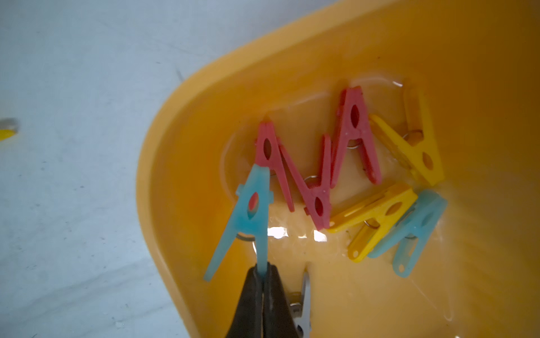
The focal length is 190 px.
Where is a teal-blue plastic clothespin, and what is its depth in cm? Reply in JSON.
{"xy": [415, 227], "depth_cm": 12.4}
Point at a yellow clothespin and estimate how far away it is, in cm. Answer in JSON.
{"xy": [379, 211], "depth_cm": 12.2}
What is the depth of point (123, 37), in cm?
11.5
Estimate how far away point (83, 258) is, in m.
0.15
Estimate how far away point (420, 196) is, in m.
0.12
